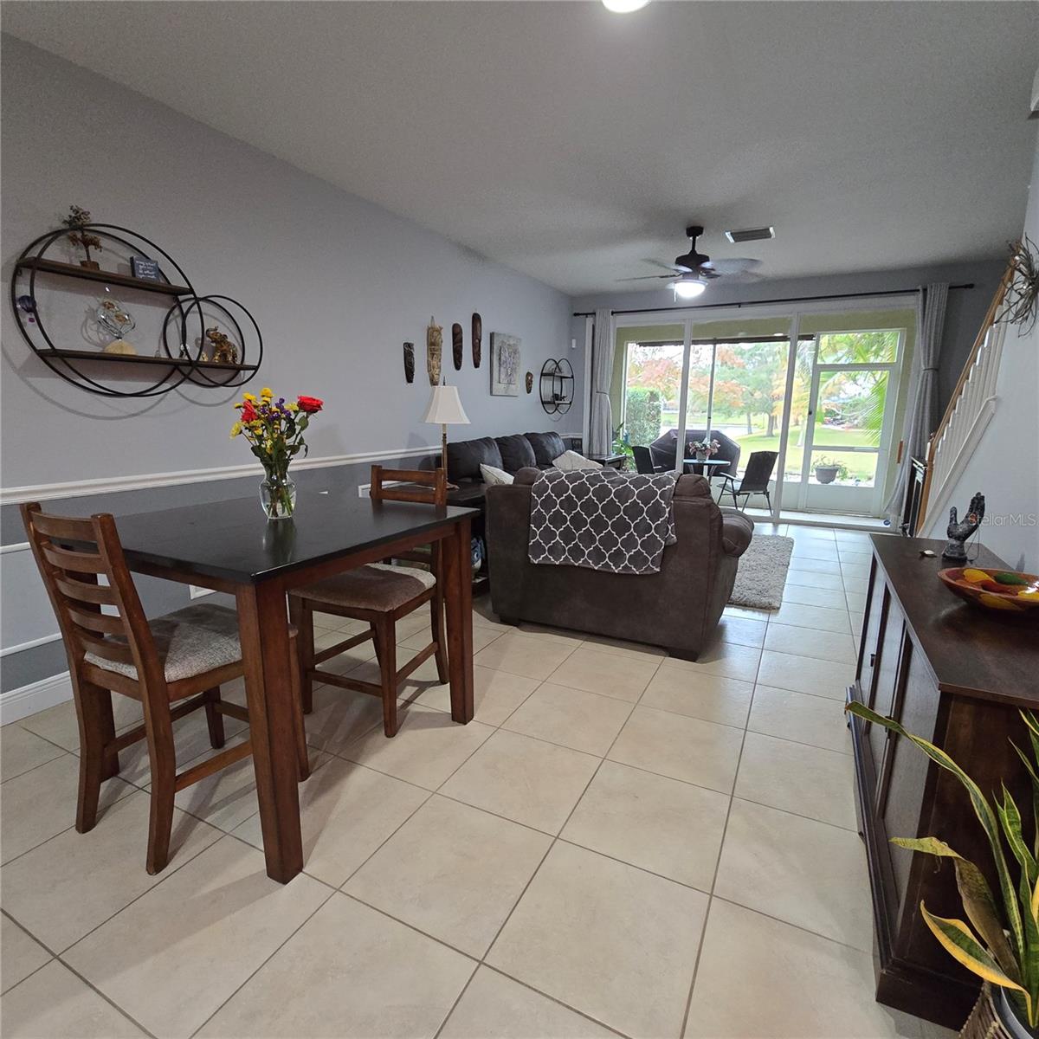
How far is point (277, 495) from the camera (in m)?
1.90
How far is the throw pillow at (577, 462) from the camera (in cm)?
425.8
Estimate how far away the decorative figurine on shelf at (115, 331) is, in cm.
239.3
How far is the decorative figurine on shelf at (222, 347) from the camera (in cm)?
283.4
